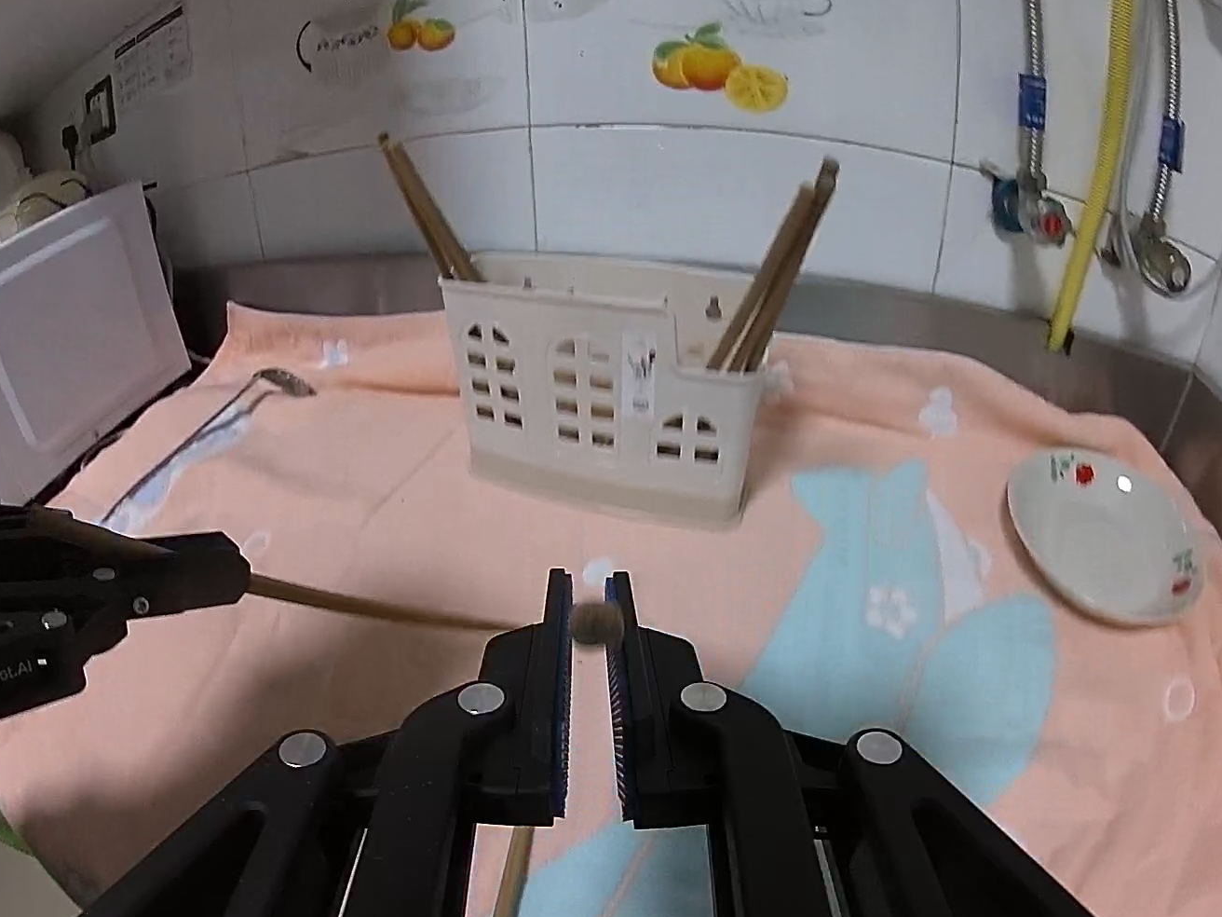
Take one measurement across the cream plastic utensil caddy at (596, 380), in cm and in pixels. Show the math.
True size: about 15.4 cm
Edge pixels: (584, 502), (610, 259)
Size in the image = sqrt((610 - 584)^2 + (502 - 259)^2) = 244 px
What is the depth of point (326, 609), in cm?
29.8
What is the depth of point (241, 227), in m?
0.530
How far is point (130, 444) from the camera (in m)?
0.418
